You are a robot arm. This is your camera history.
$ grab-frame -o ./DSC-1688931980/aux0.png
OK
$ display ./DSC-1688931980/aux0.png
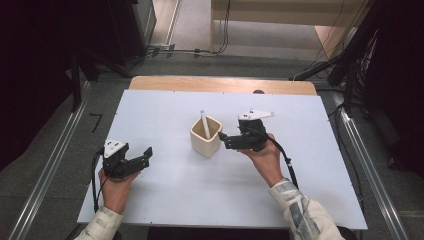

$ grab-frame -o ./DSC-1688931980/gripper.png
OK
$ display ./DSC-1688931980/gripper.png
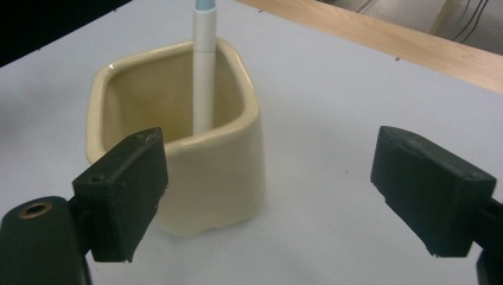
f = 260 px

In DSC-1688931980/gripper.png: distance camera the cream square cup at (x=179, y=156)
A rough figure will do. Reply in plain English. Looking through the camera, the cream square cup at (x=179, y=156) is about 12cm away.
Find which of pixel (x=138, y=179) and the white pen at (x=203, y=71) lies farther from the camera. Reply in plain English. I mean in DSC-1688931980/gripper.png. Checking pixel (x=138, y=179) against the white pen at (x=203, y=71), the farther from the camera turns out to be the white pen at (x=203, y=71).
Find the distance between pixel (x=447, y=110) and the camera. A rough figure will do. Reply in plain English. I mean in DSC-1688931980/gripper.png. The distance from the camera to pixel (x=447, y=110) is 24cm.
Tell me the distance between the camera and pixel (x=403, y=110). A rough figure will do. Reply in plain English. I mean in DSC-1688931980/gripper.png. As far as I can tell, pixel (x=403, y=110) is 25cm from the camera.
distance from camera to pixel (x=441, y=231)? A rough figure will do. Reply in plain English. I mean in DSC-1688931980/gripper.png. Pixel (x=441, y=231) appears at a camera distance of 7cm.
